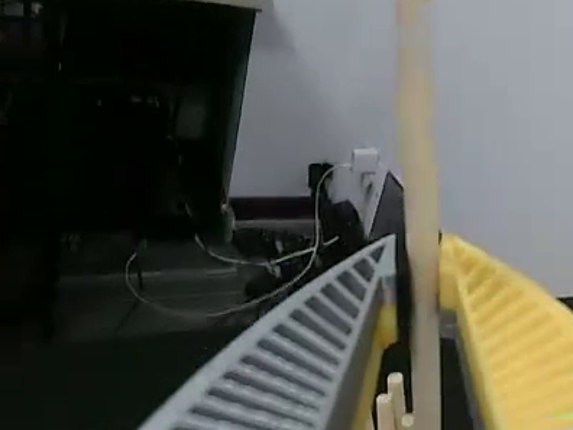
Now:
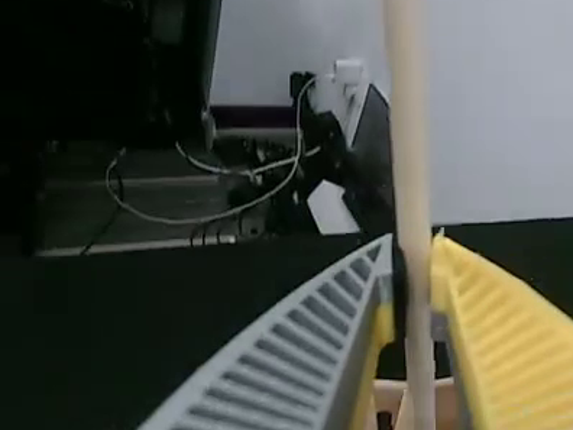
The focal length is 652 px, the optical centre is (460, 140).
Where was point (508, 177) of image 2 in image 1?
[529, 259]
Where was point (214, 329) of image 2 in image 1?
hidden
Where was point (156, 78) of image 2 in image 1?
[179, 173]
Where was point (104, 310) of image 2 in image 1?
[135, 389]
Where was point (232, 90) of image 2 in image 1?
[251, 182]
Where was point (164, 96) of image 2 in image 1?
[185, 189]
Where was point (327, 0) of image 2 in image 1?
[346, 92]
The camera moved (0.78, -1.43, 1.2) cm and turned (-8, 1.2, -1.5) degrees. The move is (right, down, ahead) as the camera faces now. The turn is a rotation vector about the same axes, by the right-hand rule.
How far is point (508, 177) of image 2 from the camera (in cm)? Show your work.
Same point in image 1: (529, 259)
Lens distortion: small
Without the rotation = (529, 259) rotated by (8, -1.2, 1.5) degrees = (512, 168)
Disparity in y = 168 - 177 = -9 px, too small to triangulate
Estimated depth ≈ 105.5 cm
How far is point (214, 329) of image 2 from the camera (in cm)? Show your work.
Same point in image 1: hidden, so can't triangulate
Estimated depth ≈ 42.2 cm
